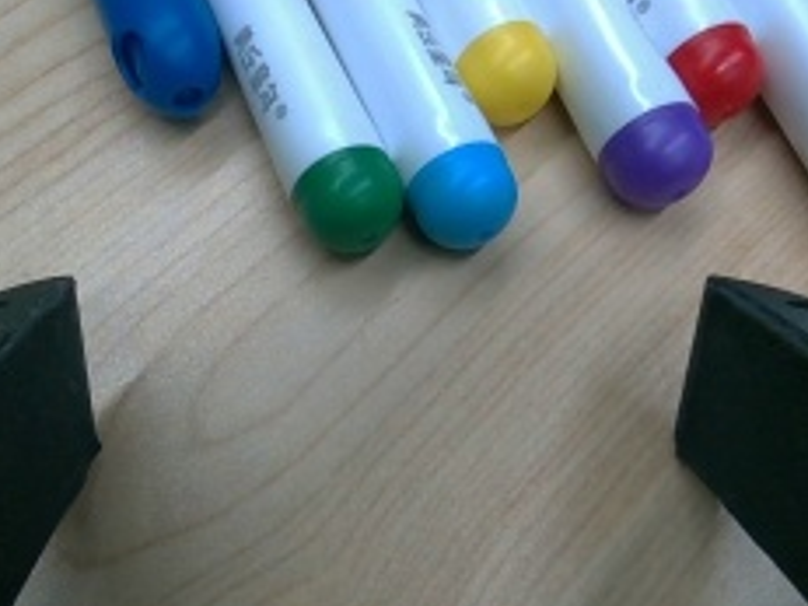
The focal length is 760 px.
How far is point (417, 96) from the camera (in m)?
0.107
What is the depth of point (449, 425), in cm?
10.2
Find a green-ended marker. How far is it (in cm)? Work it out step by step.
Pixel: (337, 169)
Edges: (249, 104), (335, 58)
Size in pixels = √((335 - 249)² + (104 - 58)²) = 98 px
True size ≈ 1.4 cm
Depth = focal length × true size / size in pixels = 760 × 1.4 / 98 = 10.9 cm
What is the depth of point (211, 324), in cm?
10.8
